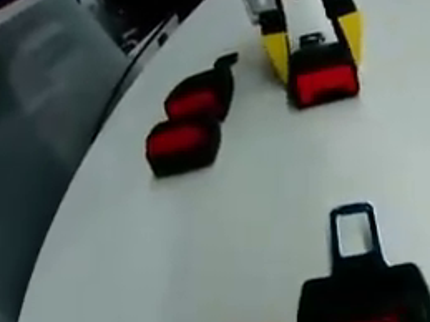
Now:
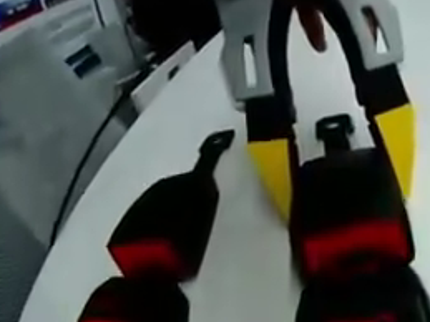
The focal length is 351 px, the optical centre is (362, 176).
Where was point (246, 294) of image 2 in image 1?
[261, 123]
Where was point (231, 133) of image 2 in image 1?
[236, 54]
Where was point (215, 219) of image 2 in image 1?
[234, 97]
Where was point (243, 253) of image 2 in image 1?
[256, 107]
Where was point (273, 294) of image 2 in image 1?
[278, 120]
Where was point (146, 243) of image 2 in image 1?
[195, 97]
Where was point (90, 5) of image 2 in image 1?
out of view
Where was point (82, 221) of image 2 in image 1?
[119, 123]
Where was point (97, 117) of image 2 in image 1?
[118, 59]
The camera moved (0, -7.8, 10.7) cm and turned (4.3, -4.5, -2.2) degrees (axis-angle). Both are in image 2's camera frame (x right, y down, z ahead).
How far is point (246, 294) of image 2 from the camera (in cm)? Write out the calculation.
Match in image 1: (261, 123)
Lens distortion: too large to triangulate
Depth ≈ 15.1 cm
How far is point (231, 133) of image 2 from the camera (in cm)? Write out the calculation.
Match in image 1: (236, 54)
Lens distortion: too large to triangulate
Depth ≈ 27.1 cm
